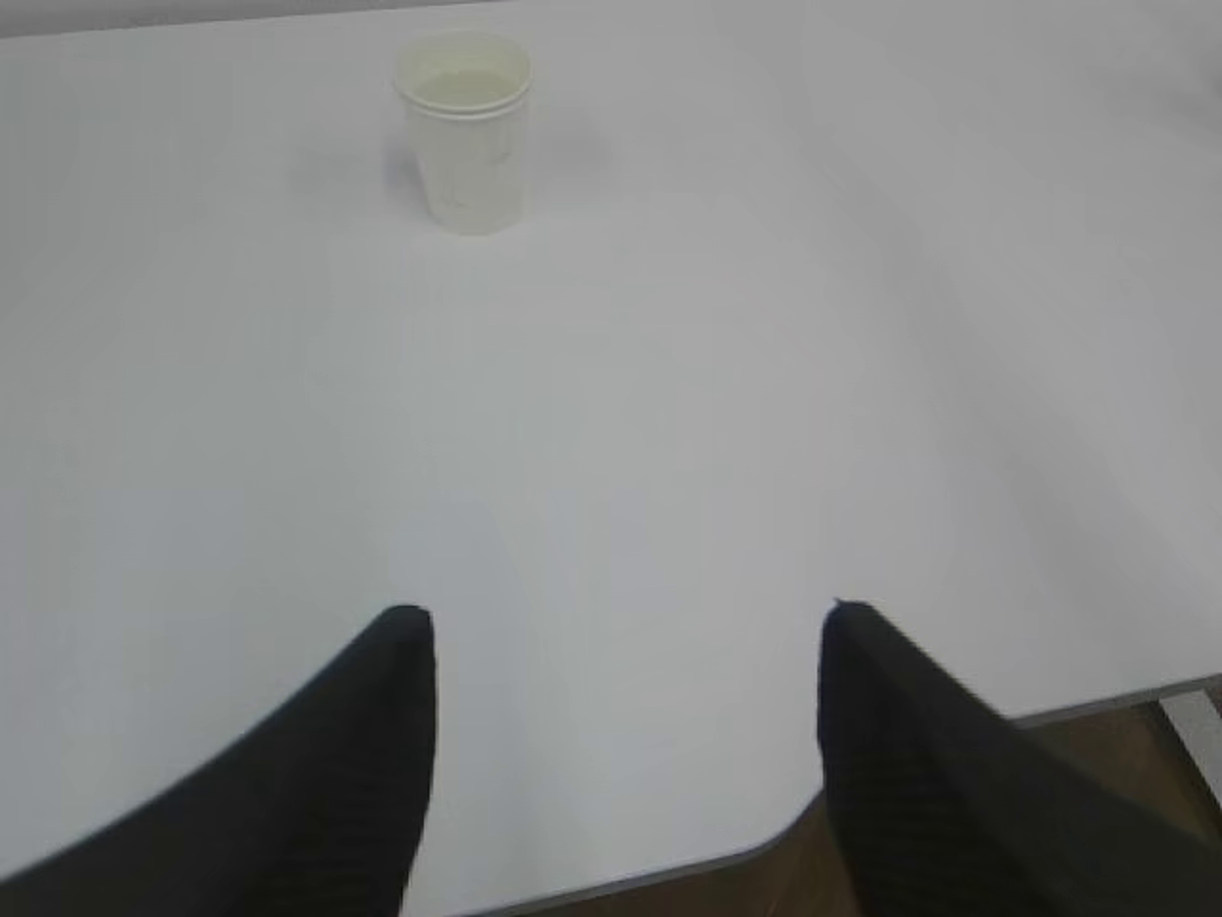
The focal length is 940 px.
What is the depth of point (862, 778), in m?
0.103
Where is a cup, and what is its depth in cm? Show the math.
Location: (468, 130)
Endpoints: (409, 133), (522, 133)
Apparent size = 522 - 409 = 113 px
True size: about 5.8 cm
Distance = focal length * true size / apparent size = 940 * 5.8 / 113 = 48.2 cm
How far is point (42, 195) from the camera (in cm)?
53.8
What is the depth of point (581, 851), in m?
0.327
